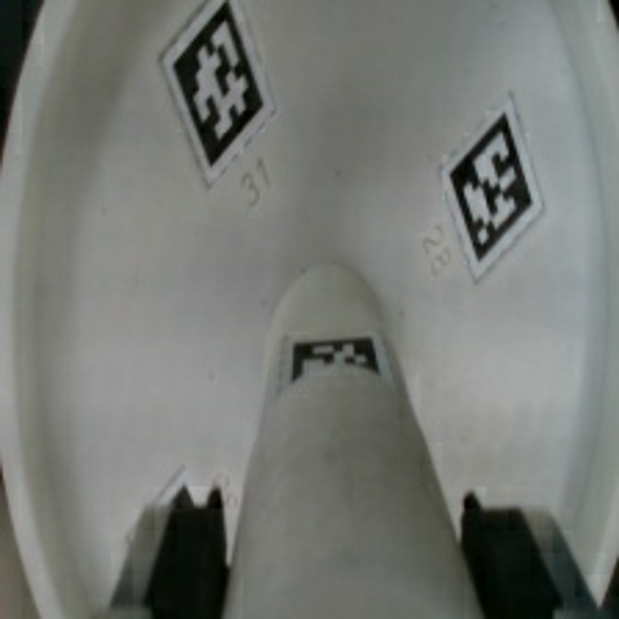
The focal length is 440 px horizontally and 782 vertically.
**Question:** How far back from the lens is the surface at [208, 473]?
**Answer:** Approximately 153 mm

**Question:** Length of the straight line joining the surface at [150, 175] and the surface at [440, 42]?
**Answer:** Approximately 95 mm

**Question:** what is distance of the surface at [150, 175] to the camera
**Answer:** Approximately 139 mm

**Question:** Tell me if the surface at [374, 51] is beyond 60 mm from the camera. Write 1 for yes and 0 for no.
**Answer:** 1

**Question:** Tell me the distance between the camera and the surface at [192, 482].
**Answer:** Approximately 154 mm

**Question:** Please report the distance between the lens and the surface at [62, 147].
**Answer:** Approximately 134 mm

